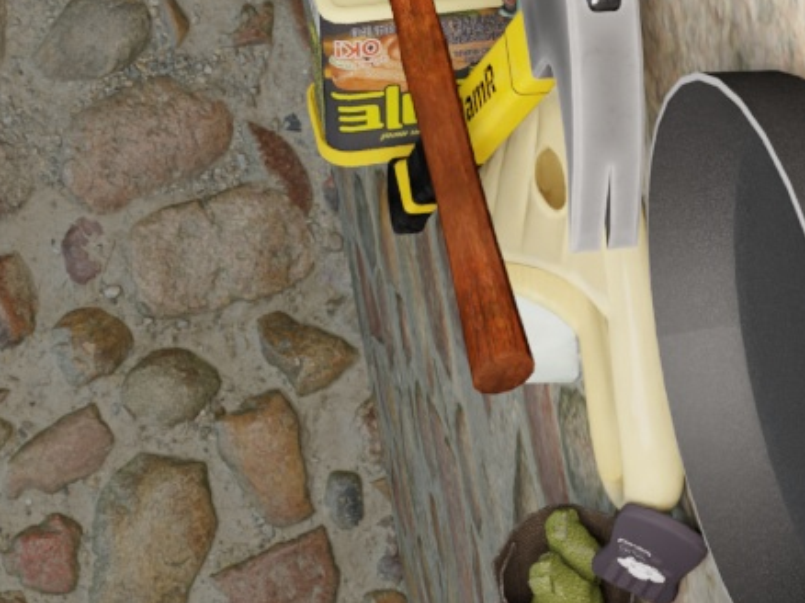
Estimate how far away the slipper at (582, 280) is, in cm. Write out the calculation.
Opposite edges: (553, 97), (658, 509)
True span across the line of sight ≈ 20.6 cm
Apparent span = √((658 − 553)² + (509 − 97)²) = 425 px
Focal length ≈ 1690 px
Depth = focal length × true span ÷ apparent span = 1690 × 20.6 ÷ 425 = 81.9 cm
